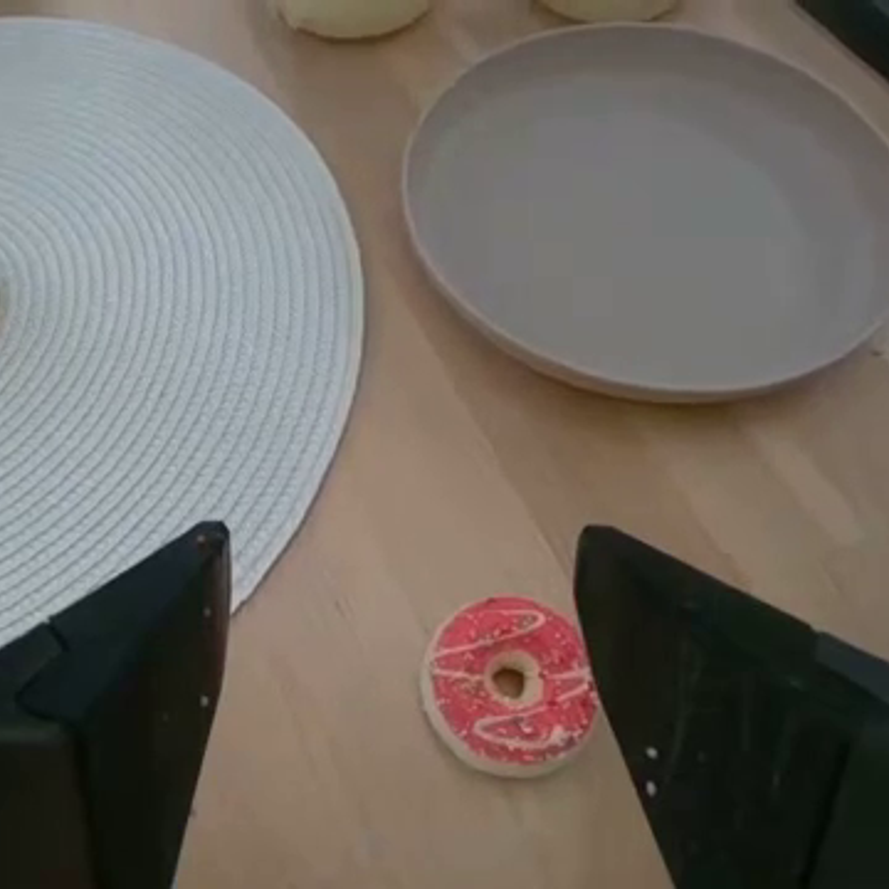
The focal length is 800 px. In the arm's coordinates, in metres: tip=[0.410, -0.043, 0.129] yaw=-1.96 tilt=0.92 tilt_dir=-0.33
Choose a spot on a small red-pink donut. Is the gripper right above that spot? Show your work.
Small red-pink donut: at (512, 685)
Going straight down, the gripper lands at: (410, 766)
Error right in the image ≈ 0.030 m
Error up in the image ≈ 0.020 m
Image right, in the arm's axes = (cos(yaw), sin(yaw)) = (cos(-1.96), sin(-1.96)) = (-0.379, -0.925)
Image up, in the arm's axes = (-sin(yaw), cos(yaw)) = (0.925, -0.379)
Move = error right * image right + error up * image up = 0.030 * (-0.379, -0.925) + 0.020 * (0.925, -0.379) = (0.007, -0.035) m
New position = tip + move = (0.410, -0.043) + (0.007, -0.035) = (0.417, -0.078) m
Length of the move = sqrt(0.007^2 + (-0.035)^2) = 0.036 m
Lined up (within 0.02 m)? 0.036 >= 0.02, so no
